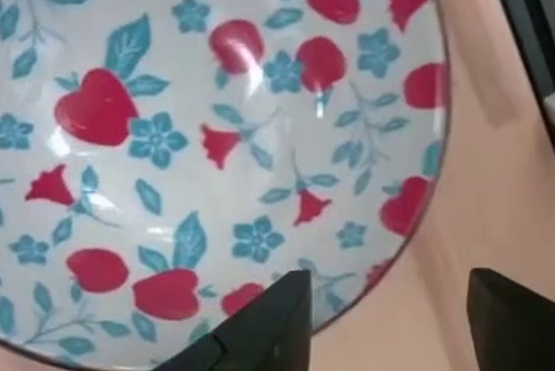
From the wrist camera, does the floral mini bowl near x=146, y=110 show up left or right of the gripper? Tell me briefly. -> Confirmed: left.
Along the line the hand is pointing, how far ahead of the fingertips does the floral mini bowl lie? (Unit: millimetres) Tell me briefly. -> Estimated 44mm.
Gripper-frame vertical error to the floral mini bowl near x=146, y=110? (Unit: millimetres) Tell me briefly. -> It's 33mm up in the gripper's frame.
